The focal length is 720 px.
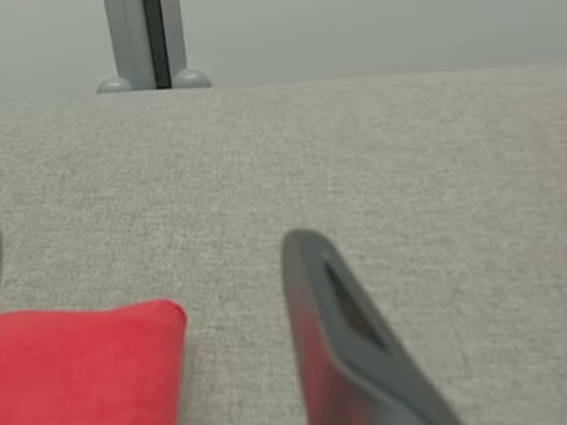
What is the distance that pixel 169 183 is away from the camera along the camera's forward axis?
30.4 cm

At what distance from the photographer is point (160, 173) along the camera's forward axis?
314mm

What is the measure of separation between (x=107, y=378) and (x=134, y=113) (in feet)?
0.750

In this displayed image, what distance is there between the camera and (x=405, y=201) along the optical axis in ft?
0.938

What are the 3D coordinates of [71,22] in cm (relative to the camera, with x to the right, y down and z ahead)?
(-20.5, -18.5, 67.0)

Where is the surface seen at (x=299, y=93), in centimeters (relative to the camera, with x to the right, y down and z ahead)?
(0.7, -6.6, 40.0)

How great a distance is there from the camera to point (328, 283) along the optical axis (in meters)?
0.097

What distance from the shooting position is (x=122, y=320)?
0.635 feet

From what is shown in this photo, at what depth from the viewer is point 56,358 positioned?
180 millimetres

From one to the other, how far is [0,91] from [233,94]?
40.2 centimetres

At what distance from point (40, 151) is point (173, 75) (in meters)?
0.387

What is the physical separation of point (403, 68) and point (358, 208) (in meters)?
0.456

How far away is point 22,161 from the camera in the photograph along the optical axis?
33.1cm

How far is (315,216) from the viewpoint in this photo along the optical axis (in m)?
0.280

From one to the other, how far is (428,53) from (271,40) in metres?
0.145

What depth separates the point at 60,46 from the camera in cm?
68.3

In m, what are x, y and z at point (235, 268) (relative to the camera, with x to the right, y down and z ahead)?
(-0.018, 0.019, 0.254)
